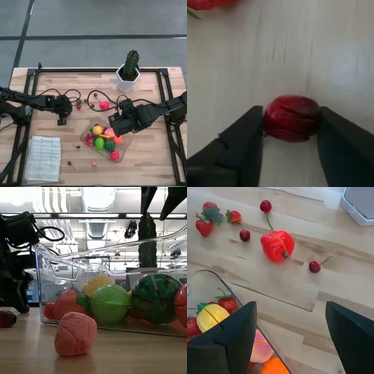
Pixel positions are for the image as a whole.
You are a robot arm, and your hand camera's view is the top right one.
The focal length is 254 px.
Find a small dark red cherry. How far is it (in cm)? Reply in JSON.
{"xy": [291, 118], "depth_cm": 9.5}
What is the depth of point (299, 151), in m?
0.112
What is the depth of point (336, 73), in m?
0.113
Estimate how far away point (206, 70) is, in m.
0.120
